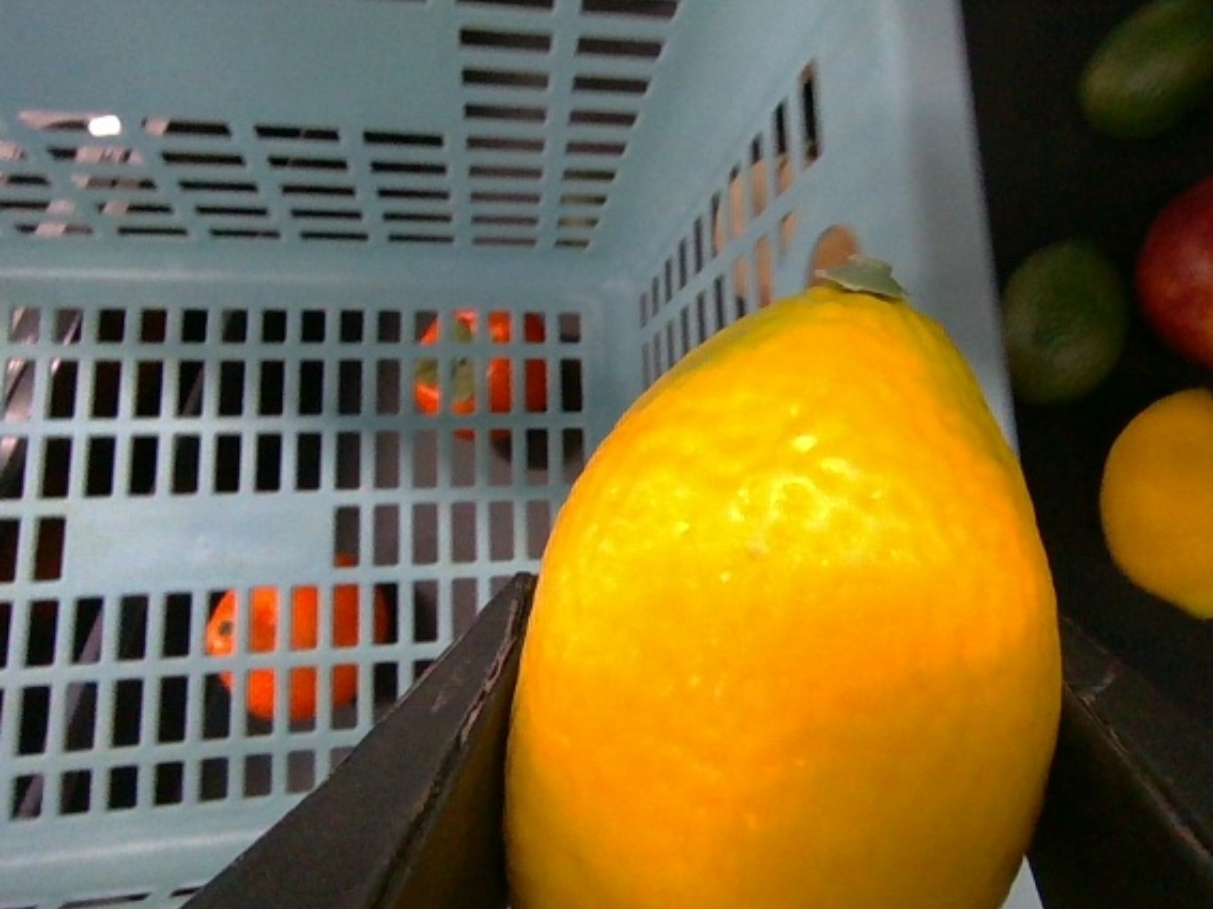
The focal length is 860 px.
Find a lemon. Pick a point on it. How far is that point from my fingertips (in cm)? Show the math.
Where the fingertips would meet: at (752, 605), depth ≈ 10.0 cm
Lemon: at (781, 621), depth ≈ 6.7 cm
Forward = object depth - fingertip depth = 6.7 - 10.0 = -3.3 cm
Right of the fingertips ≈ 0.0 cm
Down from the fingertips ≈ -0.6 cm
Straight-line distance = √(forward² + right² + down²) = √((-3.3)² + 0.0² + (-0.6)²) = 3.4 cm
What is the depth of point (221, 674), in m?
0.307
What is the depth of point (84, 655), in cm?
29.6
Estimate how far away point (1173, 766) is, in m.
0.066
